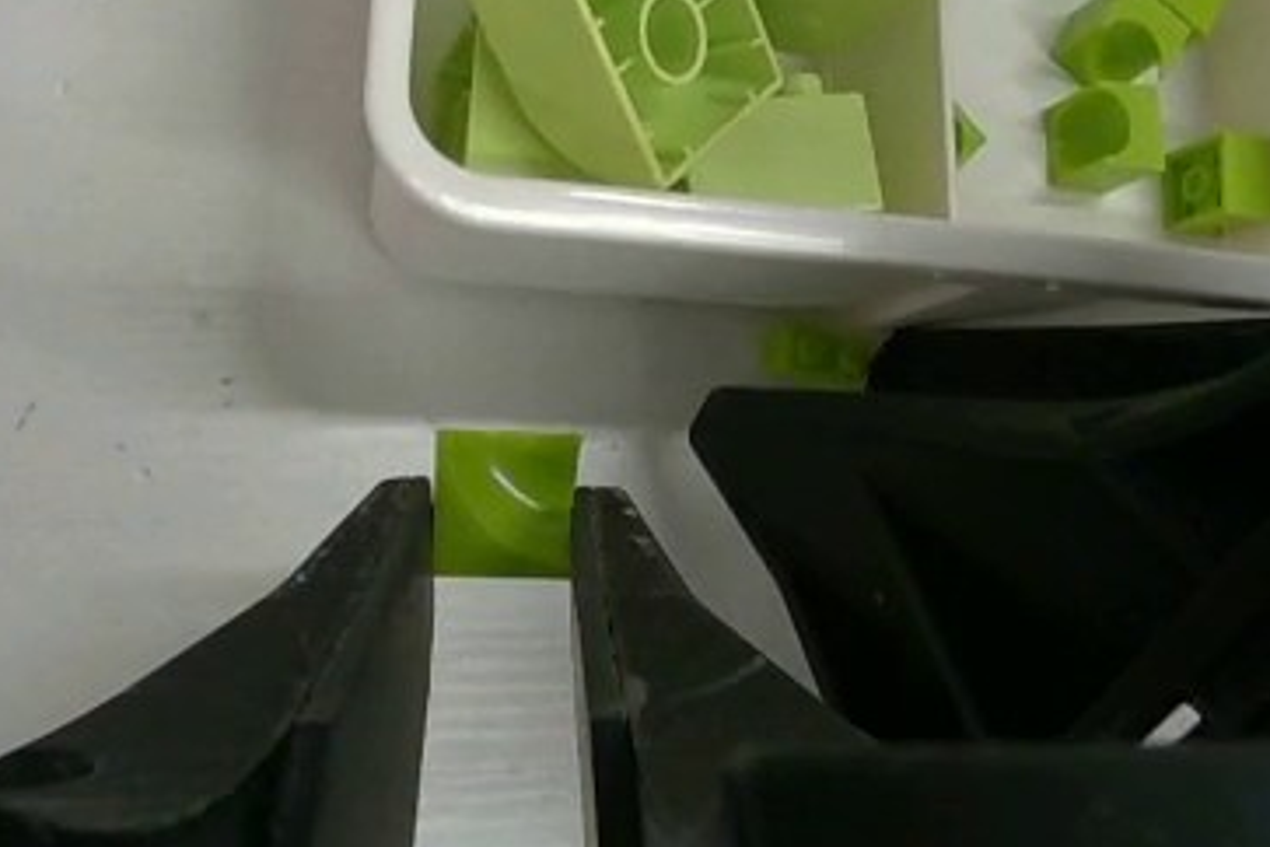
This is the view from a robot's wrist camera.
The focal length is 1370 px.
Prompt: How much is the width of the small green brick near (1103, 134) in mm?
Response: 20 millimetres

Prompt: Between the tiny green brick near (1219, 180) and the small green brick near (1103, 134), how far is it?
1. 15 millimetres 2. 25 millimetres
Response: 2

